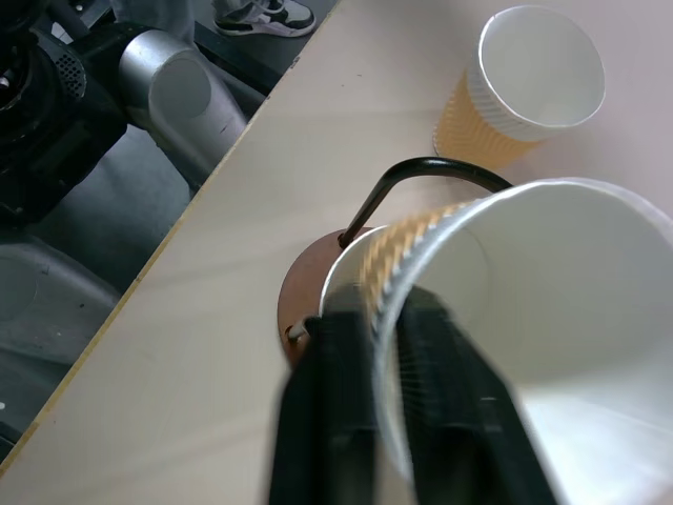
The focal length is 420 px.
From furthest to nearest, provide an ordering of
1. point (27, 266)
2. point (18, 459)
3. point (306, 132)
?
point (27, 266)
point (306, 132)
point (18, 459)

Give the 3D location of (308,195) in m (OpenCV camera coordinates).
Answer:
(-0.014, -0.037, 0.265)

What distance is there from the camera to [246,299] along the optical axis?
24.4 centimetres

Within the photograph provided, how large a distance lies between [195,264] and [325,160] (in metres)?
0.106

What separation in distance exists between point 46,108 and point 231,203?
18.7cm

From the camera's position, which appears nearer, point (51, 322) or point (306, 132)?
point (306, 132)

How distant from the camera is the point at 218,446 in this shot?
22.5cm

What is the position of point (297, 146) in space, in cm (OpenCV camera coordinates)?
(-2.2, -7.0, 27.2)

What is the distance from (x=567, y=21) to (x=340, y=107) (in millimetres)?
139

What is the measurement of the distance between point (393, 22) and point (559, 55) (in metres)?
0.124

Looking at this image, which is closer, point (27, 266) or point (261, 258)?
point (261, 258)

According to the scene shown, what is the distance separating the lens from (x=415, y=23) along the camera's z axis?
1.018ft

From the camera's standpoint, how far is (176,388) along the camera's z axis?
0.749 feet

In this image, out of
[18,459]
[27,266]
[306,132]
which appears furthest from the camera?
[27,266]

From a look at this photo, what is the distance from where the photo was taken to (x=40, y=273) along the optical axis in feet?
1.220

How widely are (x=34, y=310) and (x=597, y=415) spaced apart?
43.0 cm

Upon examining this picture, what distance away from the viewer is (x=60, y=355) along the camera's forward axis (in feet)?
1.338

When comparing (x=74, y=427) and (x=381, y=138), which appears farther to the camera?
(x=381, y=138)

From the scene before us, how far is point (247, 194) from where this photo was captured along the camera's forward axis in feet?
0.850

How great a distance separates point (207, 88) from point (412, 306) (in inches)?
16.81

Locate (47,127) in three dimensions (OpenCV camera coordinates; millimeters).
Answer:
(-222, -99, 323)

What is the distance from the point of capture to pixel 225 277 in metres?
0.246

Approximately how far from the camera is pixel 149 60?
15.11 inches
